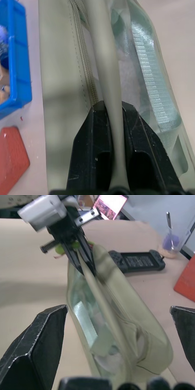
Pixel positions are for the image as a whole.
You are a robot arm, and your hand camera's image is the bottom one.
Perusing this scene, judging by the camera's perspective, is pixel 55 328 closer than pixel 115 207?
Yes

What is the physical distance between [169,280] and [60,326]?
0.526 meters

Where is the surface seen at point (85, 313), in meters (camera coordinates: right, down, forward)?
(-0.024, 0.042, 0.320)

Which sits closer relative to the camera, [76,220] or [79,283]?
[76,220]

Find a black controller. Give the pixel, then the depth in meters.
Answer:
(137, 262), 0.533 meters

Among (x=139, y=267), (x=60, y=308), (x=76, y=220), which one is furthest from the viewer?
(x=139, y=267)

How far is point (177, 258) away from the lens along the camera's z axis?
65.9cm

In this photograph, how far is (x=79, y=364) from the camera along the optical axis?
11.83 inches

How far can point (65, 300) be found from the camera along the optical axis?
0.401 m

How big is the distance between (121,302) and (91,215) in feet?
0.488

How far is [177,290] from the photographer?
49.7 centimetres

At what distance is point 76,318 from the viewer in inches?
13.80

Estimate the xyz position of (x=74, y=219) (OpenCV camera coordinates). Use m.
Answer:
(-0.037, -0.117, 0.259)

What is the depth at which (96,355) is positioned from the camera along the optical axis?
0.276 metres

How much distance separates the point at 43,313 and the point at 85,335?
250 mm

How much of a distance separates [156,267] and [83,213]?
34.9 centimetres

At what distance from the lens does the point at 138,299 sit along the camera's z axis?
262mm

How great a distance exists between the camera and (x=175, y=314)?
9.6 centimetres

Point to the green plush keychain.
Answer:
[60,248]
